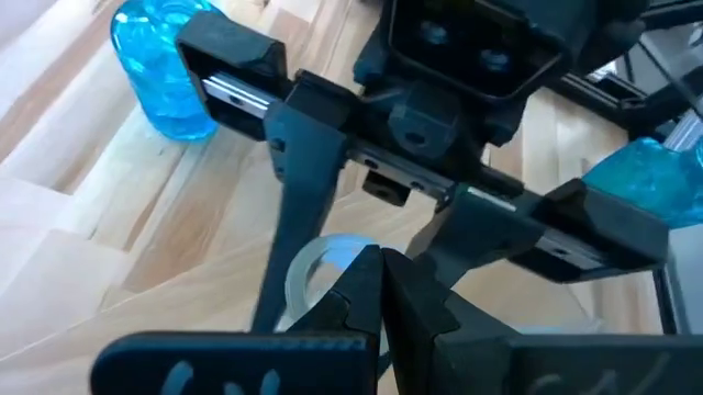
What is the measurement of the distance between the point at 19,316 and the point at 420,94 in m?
0.24

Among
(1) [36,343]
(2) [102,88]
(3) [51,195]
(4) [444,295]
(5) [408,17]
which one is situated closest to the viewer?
(4) [444,295]

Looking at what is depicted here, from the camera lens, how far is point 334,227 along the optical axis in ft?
0.76

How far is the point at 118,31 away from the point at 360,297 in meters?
0.20

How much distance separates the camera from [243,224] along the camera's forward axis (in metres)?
0.21

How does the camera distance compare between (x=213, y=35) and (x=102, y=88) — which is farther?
(x=102, y=88)

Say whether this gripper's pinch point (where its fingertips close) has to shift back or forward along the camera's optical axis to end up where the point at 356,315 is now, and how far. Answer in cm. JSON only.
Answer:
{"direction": "back", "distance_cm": 4.6}

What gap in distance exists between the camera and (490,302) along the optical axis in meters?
0.26

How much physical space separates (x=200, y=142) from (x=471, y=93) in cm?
21.4

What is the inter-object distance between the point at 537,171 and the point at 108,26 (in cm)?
42.9

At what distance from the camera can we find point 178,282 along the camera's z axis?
0.618 feet

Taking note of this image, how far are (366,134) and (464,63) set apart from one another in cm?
4.3

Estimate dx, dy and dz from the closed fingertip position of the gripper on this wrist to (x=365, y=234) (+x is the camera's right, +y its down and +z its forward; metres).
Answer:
(-0.002, 0.003, 0.129)

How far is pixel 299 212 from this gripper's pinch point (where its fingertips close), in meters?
0.04

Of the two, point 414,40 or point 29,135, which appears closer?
point 414,40

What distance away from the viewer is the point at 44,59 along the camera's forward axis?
0.801 ft

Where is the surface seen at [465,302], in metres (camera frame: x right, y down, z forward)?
(0.022, 0.020, 0.069)

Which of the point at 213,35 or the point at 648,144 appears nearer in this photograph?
the point at 213,35

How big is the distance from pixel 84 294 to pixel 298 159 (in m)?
0.17

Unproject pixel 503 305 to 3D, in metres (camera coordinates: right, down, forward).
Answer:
(0.110, 0.077, 0.259)

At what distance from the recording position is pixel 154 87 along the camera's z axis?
0.683ft

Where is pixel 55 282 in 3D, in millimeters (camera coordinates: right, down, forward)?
(-171, 47, 202)

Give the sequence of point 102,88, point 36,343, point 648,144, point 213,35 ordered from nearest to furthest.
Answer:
point 213,35, point 36,343, point 102,88, point 648,144

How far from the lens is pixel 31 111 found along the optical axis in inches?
9.02

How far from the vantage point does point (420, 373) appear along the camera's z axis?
0.07 m

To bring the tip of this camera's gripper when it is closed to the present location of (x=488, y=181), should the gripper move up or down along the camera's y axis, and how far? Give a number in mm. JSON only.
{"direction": "up", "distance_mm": 27}

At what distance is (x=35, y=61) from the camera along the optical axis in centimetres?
24.1
